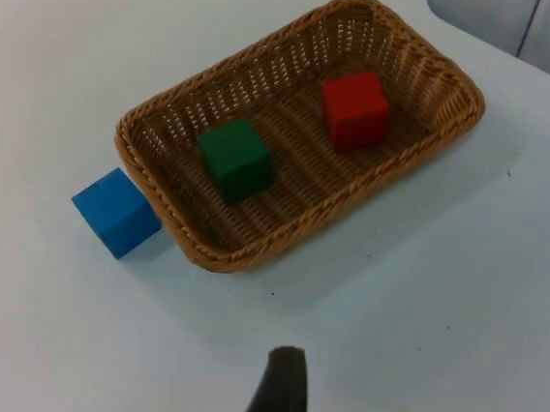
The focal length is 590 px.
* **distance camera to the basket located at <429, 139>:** 49.8 cm
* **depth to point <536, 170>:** 55.1 cm
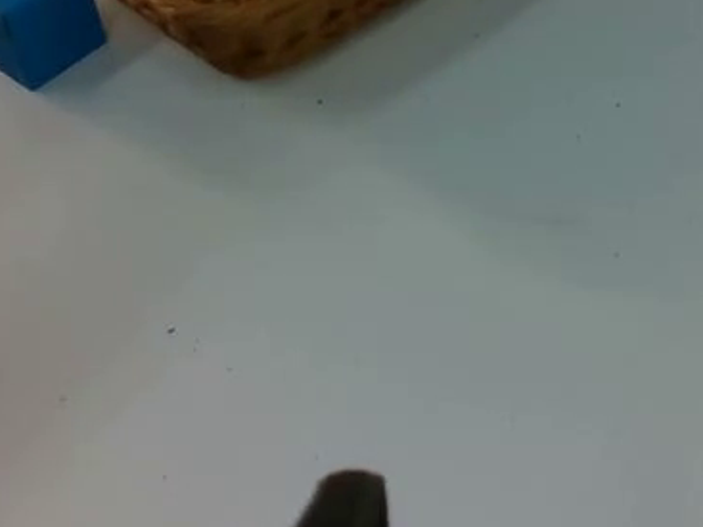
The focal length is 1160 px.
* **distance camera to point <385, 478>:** 43.9 cm
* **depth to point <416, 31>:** 60.2 cm
